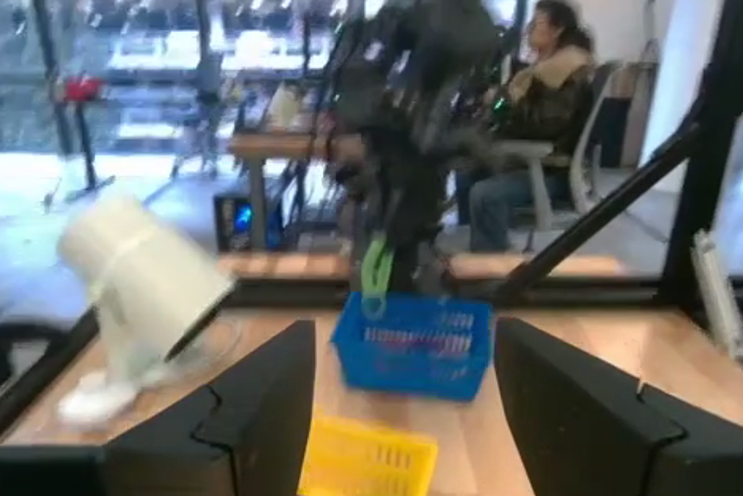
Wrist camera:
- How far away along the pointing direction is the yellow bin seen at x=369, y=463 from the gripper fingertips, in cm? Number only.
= 19.6
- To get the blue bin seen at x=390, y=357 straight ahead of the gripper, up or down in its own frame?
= down
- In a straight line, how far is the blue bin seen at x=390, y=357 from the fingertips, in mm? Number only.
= 375
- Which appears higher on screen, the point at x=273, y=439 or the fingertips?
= the fingertips
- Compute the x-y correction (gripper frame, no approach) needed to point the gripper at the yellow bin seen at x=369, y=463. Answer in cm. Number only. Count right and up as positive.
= -0.7, -21.1
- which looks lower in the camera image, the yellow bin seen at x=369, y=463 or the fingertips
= the yellow bin seen at x=369, y=463
